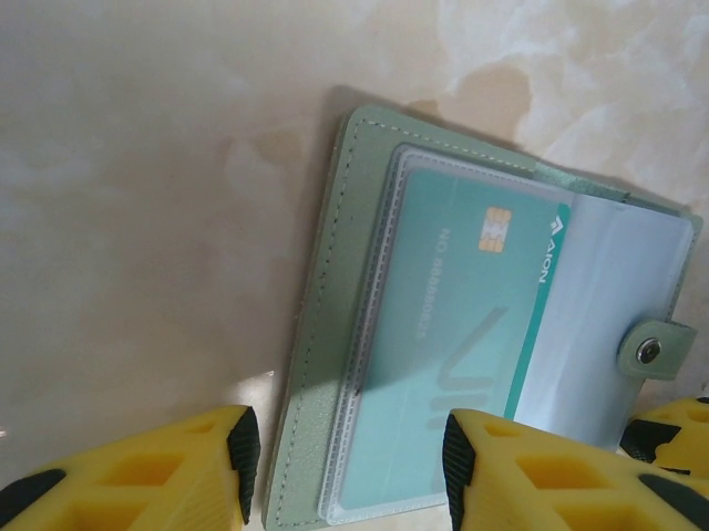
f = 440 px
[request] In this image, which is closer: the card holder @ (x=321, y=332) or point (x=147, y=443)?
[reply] point (x=147, y=443)
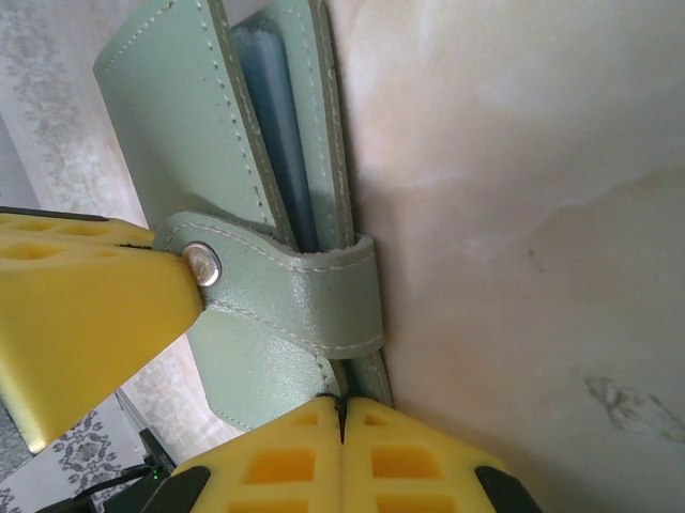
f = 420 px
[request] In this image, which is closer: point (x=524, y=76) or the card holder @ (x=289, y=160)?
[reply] point (x=524, y=76)
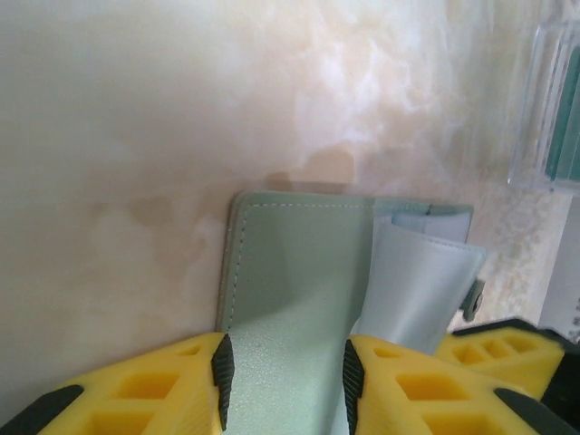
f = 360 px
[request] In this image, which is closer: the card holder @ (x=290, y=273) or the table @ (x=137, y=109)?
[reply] the table
